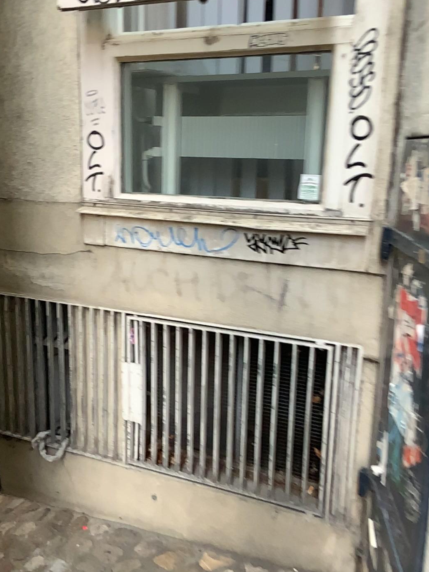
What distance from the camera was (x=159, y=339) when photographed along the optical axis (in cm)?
243

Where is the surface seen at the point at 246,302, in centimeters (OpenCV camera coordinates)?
(10, 5, 215)

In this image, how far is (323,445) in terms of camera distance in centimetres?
220

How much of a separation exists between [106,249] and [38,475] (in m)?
1.05

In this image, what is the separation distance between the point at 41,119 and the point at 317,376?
1336mm

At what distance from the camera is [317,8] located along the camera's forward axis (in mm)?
2266

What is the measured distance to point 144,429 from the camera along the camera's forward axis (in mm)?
2460

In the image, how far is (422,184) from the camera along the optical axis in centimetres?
141

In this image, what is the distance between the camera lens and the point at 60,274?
8.14 ft

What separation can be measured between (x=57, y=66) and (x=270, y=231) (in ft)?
3.20

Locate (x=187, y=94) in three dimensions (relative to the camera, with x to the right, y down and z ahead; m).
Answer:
(-0.09, -0.64, 2.24)

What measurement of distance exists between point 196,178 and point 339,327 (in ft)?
2.18

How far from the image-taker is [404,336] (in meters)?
1.74

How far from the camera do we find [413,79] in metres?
1.76

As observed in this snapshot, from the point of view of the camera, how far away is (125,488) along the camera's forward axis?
251 cm

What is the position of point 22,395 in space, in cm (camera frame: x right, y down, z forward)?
(-79, 45, 269)

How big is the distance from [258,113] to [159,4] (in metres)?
0.50

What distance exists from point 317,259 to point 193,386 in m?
0.64

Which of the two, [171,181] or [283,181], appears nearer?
[283,181]
